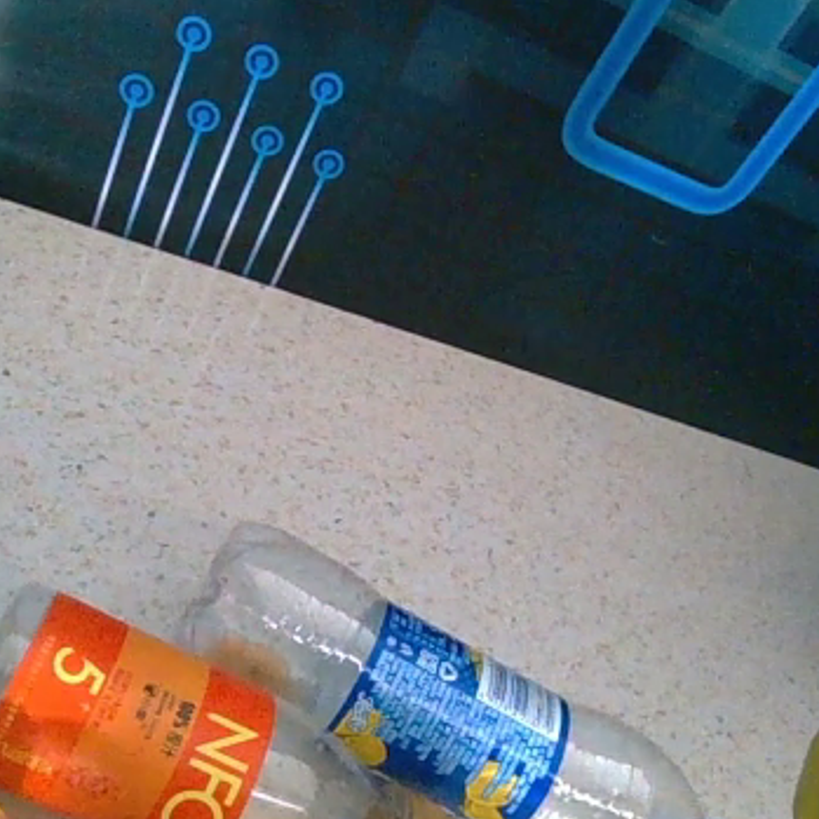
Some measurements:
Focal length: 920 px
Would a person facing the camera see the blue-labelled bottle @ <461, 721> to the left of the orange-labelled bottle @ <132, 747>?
yes

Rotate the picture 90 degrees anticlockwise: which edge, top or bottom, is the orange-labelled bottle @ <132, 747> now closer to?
bottom

